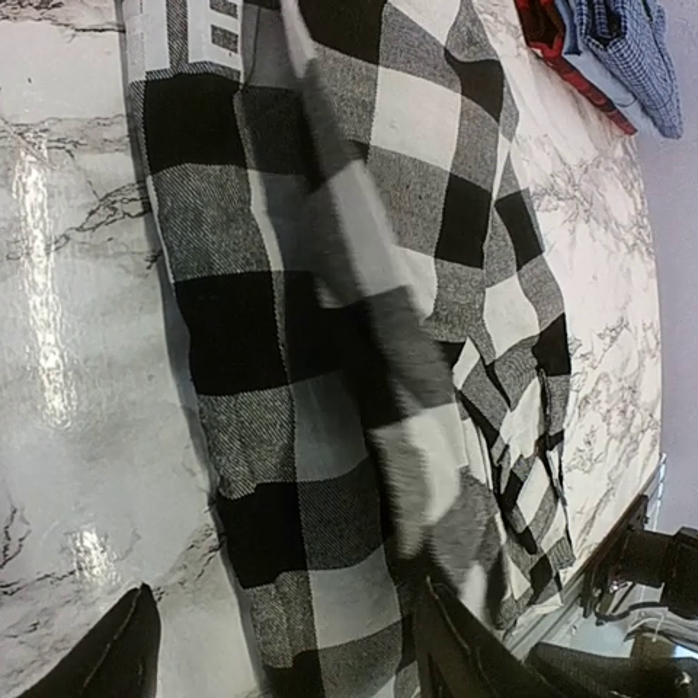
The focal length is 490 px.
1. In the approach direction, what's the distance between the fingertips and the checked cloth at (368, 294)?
9.8 centimeters ahead.
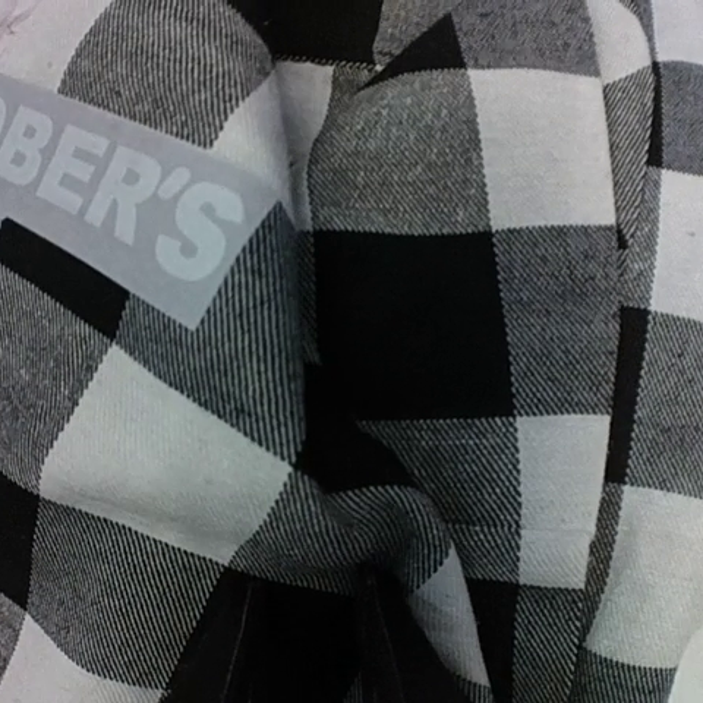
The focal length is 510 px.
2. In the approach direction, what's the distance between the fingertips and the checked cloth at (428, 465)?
2.1 centimeters ahead.
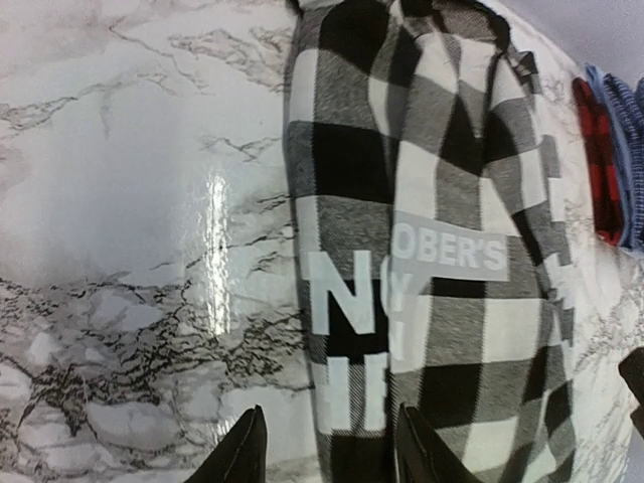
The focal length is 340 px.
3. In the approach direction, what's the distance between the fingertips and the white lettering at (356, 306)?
5.2 centimeters ahead.
